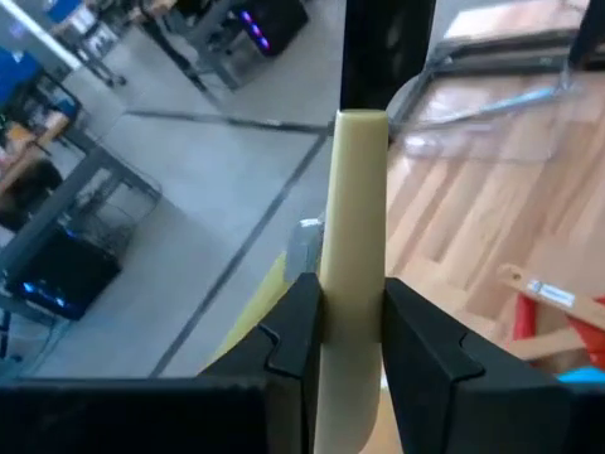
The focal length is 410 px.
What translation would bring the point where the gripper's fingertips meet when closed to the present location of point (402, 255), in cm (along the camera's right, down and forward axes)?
(12.3, 1.8, 43.7)

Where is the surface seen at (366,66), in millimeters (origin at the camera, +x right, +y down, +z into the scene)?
(16, -39, 99)

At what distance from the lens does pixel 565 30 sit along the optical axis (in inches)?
23.08

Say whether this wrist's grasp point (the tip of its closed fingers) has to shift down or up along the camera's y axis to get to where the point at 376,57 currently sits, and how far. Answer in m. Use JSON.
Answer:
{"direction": "up", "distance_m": 0.061}

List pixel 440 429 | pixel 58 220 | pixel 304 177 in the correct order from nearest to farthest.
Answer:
pixel 440 429, pixel 304 177, pixel 58 220

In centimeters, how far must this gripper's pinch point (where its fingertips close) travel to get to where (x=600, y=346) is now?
35.7

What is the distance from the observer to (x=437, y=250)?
0.521 metres

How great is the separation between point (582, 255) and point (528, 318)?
9.4 cm

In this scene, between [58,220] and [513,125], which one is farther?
[58,220]

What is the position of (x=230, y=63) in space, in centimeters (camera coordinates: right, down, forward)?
(-70.4, -158.9, 398.7)

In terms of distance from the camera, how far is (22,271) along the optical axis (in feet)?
8.286

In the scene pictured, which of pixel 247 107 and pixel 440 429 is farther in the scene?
pixel 247 107

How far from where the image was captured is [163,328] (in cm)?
228.1

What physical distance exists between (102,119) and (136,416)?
19.234ft

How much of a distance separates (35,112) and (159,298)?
5.413ft

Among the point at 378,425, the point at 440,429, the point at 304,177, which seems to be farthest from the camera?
the point at 304,177

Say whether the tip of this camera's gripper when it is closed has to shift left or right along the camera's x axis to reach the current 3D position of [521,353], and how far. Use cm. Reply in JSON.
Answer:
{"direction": "right", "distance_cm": 19.2}

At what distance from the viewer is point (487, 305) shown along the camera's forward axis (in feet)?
1.461

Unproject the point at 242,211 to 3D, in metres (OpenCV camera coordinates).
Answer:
(-0.367, -0.097, 2.523)

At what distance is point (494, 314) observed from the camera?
0.436 metres

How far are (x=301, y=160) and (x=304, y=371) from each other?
8.092ft

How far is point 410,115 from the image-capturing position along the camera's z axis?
70.0 centimetres

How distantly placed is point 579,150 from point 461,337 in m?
0.535

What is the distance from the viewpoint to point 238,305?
2.052 metres

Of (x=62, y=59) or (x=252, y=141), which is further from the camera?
(x=62, y=59)

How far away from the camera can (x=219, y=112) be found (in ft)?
11.827

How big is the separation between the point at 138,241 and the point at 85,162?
2.167ft
